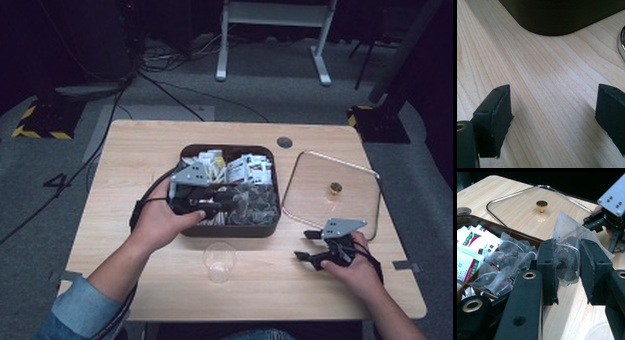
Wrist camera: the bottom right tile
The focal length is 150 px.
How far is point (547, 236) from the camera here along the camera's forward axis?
1.265 ft

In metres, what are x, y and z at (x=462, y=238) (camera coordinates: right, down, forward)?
(-0.147, -0.032, 0.303)

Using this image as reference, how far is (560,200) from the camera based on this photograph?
50.4 cm

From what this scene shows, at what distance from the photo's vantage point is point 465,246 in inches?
11.20

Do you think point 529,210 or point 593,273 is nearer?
point 593,273

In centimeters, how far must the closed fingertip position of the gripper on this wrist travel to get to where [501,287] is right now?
15.3

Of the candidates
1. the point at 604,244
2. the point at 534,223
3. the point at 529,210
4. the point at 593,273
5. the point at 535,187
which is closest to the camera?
the point at 593,273

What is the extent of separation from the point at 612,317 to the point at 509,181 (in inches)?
24.31

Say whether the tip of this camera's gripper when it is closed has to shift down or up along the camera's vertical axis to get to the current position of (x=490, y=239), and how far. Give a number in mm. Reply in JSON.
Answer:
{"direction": "up", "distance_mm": 27}

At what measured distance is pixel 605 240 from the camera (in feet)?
1.25

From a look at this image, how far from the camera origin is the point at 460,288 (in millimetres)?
226

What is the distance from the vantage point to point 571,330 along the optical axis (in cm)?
24.0

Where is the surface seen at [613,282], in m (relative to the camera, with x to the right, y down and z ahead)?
(0.035, 0.013, 0.070)

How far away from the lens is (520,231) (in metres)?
0.40

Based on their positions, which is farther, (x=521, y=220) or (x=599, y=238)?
(x=521, y=220)

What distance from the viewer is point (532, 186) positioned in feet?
1.85

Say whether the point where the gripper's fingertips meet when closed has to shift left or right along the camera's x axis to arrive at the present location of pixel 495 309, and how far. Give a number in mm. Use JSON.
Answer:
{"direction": "left", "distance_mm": 36}

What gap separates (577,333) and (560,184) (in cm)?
50.2

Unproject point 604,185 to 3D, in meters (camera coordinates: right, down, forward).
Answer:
(0.213, -0.237, 0.489)

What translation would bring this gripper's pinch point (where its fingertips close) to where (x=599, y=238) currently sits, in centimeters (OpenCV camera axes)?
(13.8, -4.1, 28.0)

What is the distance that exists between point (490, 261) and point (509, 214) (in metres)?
0.22

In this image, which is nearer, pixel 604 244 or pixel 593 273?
pixel 593 273

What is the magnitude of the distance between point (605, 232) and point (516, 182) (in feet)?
1.25

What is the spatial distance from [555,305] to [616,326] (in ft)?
0.69

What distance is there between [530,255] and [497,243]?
0.08m

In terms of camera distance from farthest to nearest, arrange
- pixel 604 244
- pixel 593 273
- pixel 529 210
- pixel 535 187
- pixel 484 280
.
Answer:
pixel 535 187
pixel 529 210
pixel 604 244
pixel 484 280
pixel 593 273

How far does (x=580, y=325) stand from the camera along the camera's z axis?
24.5 cm
